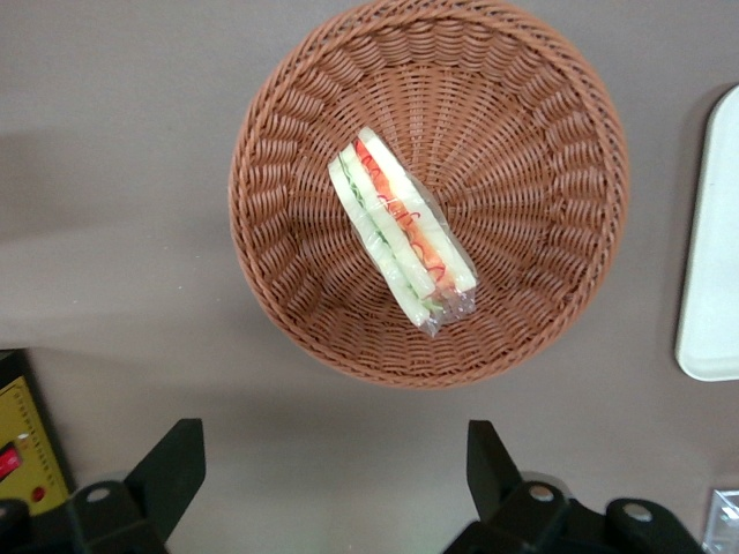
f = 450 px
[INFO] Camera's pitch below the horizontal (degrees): 71
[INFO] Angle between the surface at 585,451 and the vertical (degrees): 90
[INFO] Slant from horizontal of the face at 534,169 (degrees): 4
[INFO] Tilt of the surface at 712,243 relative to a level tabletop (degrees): 1
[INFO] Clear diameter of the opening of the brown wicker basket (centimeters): 27.3
